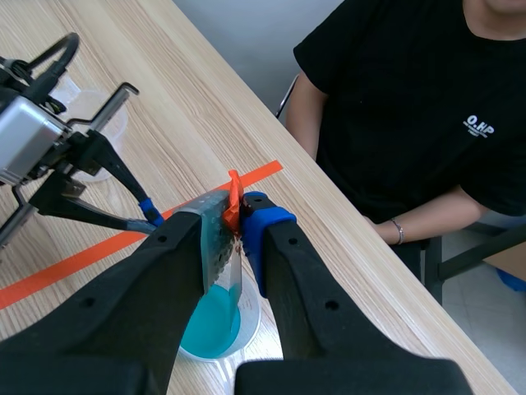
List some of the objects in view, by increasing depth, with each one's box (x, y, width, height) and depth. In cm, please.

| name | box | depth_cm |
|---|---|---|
| orange tape strip | [0, 160, 283, 149] | 33.4 |
| clear cup | [178, 263, 83, 130] | 33.8 |
| clear cup | [51, 76, 76, 107] | 39.7 |
| black chair | [275, 75, 251, 229] | 133.4 |

